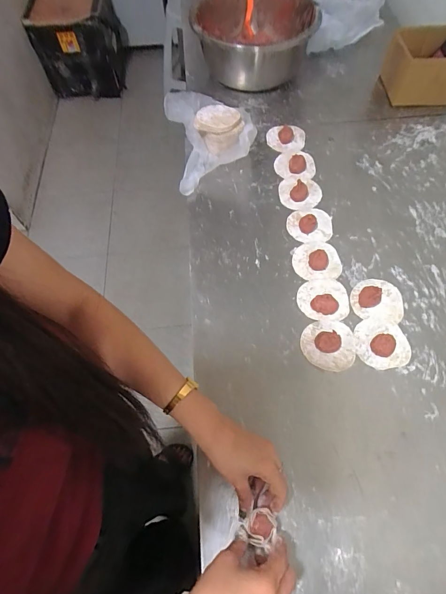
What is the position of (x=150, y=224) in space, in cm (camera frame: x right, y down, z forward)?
(-38.8, -39.1, 184.5)

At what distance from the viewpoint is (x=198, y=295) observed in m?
0.578

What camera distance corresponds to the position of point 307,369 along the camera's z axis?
1.689 feet

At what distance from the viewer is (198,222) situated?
666 mm

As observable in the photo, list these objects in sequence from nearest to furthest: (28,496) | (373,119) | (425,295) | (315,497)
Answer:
(28,496), (315,497), (425,295), (373,119)

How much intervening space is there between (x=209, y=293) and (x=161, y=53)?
7.423 feet

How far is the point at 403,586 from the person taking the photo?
15.57 inches

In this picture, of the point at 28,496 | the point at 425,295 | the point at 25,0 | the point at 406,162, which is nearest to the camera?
the point at 28,496

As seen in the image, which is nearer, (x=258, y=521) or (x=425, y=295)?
(x=258, y=521)

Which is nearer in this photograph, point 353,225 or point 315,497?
point 315,497

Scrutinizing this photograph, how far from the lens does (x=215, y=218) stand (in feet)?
2.200

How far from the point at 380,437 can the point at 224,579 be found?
0.267 meters

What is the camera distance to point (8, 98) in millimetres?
1665

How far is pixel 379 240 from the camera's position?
0.620 meters

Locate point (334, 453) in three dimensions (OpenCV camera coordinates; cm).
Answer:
(14.9, 20.9, 45.9)

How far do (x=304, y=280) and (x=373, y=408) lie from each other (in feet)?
0.736

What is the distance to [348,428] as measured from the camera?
47.2cm

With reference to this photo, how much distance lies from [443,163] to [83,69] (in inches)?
82.90

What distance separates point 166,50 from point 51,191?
45.66 inches

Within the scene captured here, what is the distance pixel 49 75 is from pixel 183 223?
1.275 meters

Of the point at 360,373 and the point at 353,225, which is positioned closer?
the point at 360,373

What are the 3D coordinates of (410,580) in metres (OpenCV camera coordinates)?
(0.217, 0.329, 0.398)

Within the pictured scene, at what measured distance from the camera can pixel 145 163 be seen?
79.71 inches
